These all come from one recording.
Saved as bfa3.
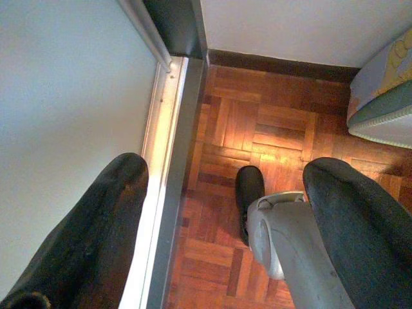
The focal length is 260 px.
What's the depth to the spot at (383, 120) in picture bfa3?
431 mm
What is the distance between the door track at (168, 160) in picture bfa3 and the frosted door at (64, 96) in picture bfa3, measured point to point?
327 mm
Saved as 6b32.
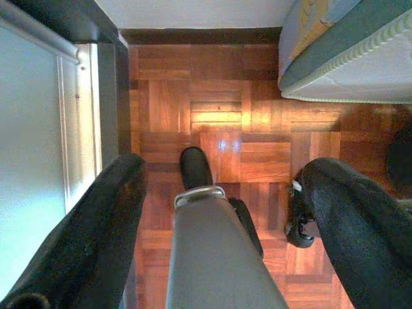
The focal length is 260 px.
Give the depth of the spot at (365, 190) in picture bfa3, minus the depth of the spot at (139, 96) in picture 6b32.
-547 mm
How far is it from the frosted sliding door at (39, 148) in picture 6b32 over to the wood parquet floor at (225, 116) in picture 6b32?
389 mm
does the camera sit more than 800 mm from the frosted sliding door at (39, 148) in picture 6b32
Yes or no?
no
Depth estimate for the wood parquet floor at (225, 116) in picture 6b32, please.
631 mm
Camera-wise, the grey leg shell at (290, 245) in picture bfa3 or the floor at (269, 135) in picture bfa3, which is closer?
the grey leg shell
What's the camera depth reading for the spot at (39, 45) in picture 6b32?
404 mm
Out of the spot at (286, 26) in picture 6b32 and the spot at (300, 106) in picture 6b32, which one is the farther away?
the spot at (300, 106) in picture 6b32
